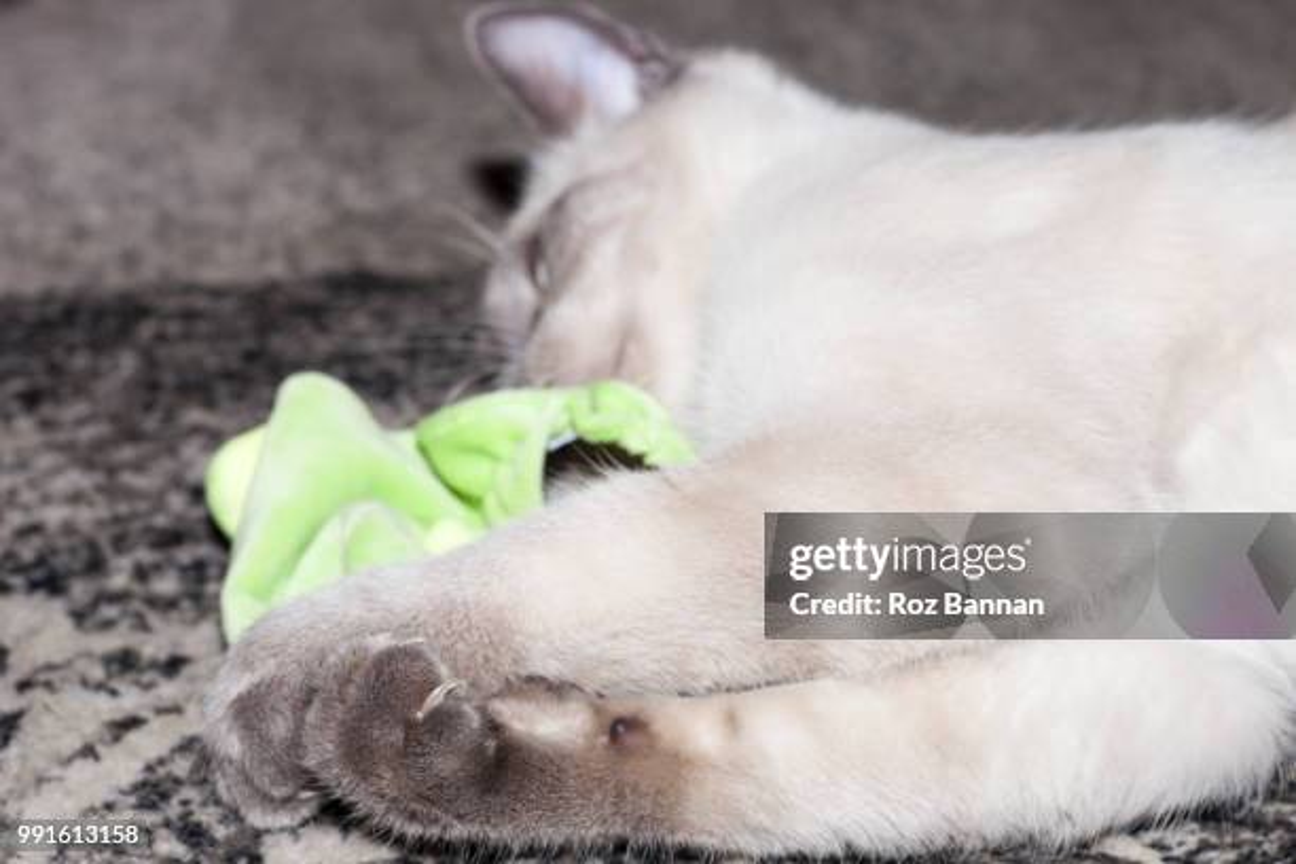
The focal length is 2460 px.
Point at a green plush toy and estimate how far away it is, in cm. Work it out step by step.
Pixel: (397, 479)
Edge pixels: (219, 526), (659, 407)
Span in the image = √((659 − 219)² + (526 − 407)²) = 456 px
Physical span ≈ 11.0 cm
Depth = focal length × physical span ÷ span in the image = 2460 × 11.0 ÷ 456 = 59.3 cm
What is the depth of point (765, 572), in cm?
52.0
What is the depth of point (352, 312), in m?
0.82
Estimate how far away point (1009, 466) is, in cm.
53.3
